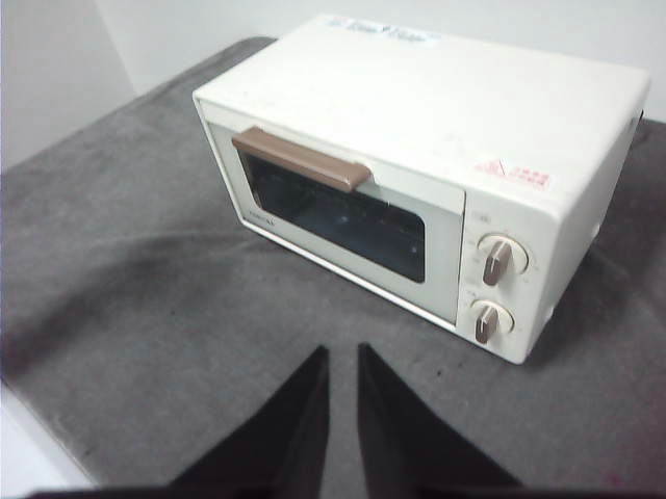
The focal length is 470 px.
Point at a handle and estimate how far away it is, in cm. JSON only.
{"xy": [343, 176], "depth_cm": 36.3}
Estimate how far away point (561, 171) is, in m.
0.32
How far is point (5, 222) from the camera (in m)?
0.69
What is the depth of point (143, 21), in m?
1.21
